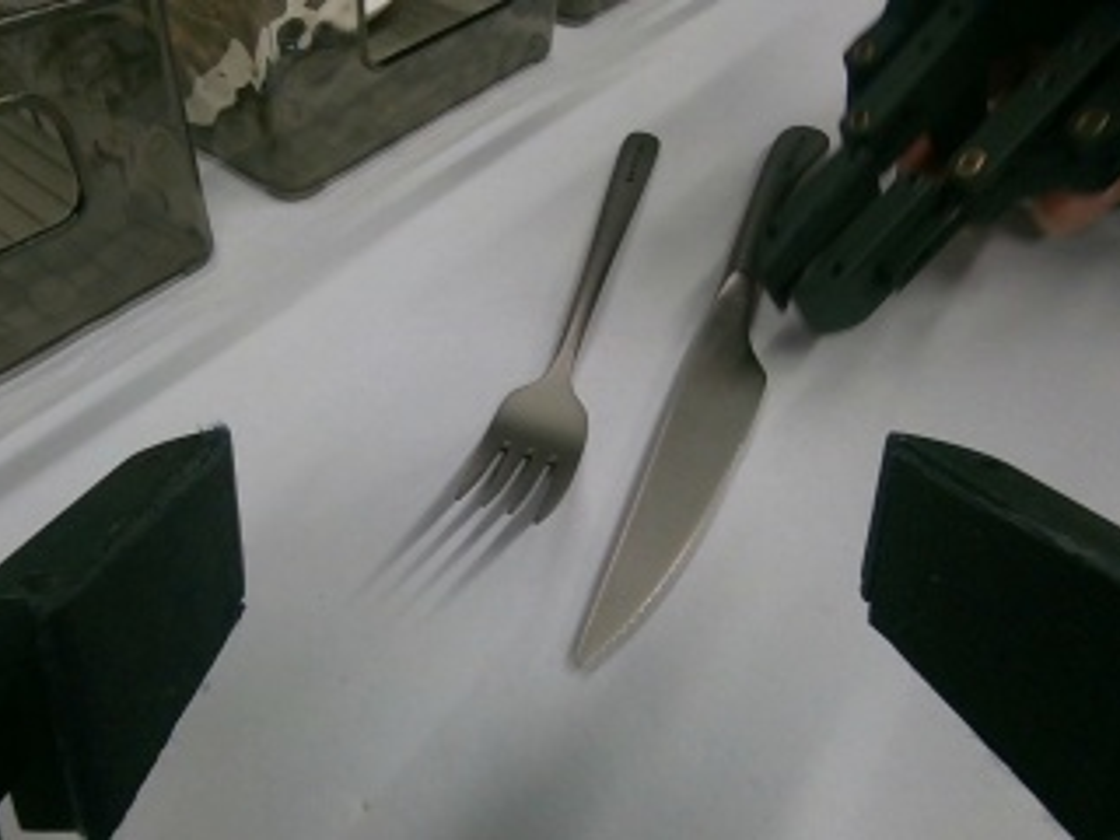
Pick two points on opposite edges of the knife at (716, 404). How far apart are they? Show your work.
True span ≈ 2.2 cm
Edge pixels: (672, 388), (754, 419)
Span in pixels = √((754 - 672)² + (419 - 388)²) = 88 px
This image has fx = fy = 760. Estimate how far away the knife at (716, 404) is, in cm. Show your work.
Distance from the camera = focal length × true span / span in pixels = 760 × 2.2 / 88 = 19.0 cm
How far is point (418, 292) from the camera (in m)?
0.221
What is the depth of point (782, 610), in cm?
16.3
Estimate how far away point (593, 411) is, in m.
0.196
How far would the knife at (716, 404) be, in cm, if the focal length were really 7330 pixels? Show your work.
Distance from the camera = focal length × true span / span in pixels = 7330 × 2.2 / 88 = 183.3 cm
